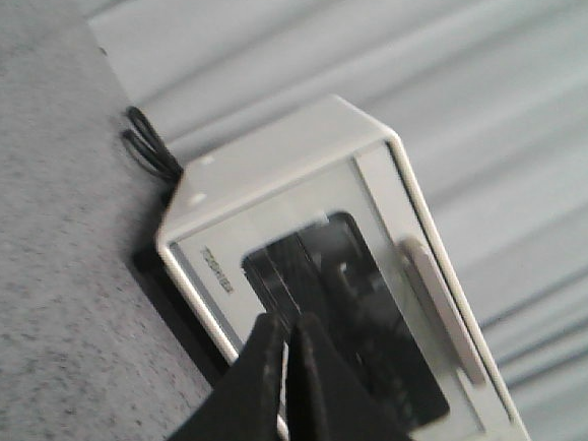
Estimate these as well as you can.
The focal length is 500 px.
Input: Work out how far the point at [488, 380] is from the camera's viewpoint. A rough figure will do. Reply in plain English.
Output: The range from the camera to the point at [488, 380] is 421 mm.
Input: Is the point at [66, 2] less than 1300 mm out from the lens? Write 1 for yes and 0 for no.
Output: 1
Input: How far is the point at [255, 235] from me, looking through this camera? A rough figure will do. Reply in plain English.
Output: The depth of the point at [255, 235] is 356 mm.
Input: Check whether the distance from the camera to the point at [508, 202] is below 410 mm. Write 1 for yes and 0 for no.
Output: 0
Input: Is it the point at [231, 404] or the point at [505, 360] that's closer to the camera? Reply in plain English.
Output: Depth-wise, of the point at [231, 404] and the point at [505, 360], the nearer is the point at [231, 404].
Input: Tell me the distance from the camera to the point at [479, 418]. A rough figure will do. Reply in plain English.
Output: The distance between the lens and the point at [479, 418] is 435 mm.
